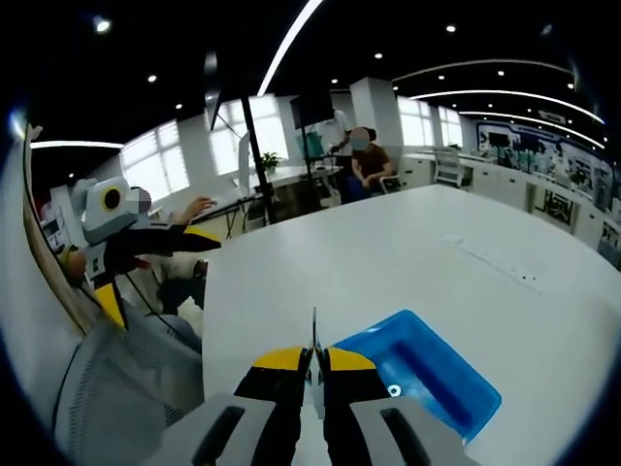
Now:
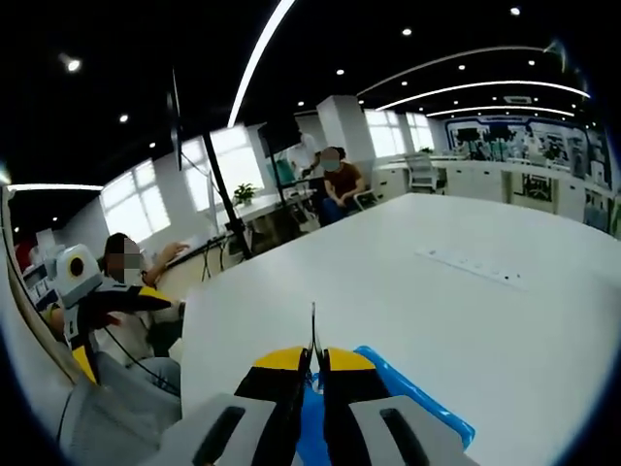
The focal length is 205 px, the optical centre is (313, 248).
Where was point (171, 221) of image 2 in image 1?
[190, 183]
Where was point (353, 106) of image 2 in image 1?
[387, 91]
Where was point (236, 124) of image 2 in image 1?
[266, 94]
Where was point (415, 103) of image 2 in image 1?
[449, 98]
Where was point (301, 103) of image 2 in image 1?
[334, 81]
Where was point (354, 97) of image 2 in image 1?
[389, 83]
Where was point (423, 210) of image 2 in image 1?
[450, 202]
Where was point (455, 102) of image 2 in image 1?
[489, 105]
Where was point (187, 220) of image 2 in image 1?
[208, 183]
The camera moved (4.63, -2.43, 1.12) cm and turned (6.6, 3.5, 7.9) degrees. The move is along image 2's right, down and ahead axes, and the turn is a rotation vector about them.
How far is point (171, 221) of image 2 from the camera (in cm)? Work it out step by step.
In image 1: (190, 183)
Lens distortion: too large to triangulate
Estimated depth ≈ 336.9 cm
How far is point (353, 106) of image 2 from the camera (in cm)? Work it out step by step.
In image 1: (387, 91)
Lens distortion: too large to triangulate
Estimated depth ≈ 337.9 cm
